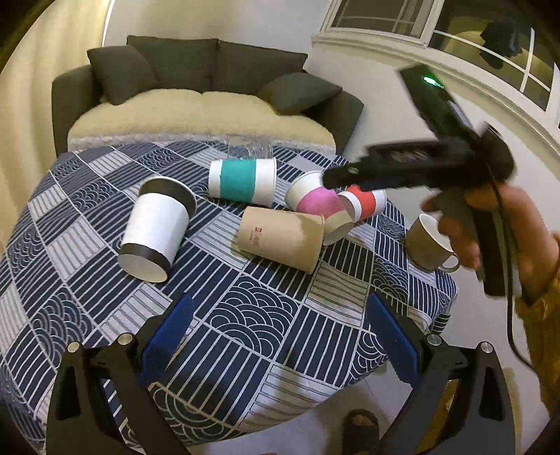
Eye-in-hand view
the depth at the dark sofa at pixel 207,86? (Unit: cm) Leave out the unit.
94.1
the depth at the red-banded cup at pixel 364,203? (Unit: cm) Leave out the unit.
33.1
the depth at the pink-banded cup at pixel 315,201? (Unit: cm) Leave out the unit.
28.4
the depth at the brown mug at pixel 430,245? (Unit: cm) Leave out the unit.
30.3
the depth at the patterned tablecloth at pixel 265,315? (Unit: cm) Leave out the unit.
20.4
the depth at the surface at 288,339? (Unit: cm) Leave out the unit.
19.3
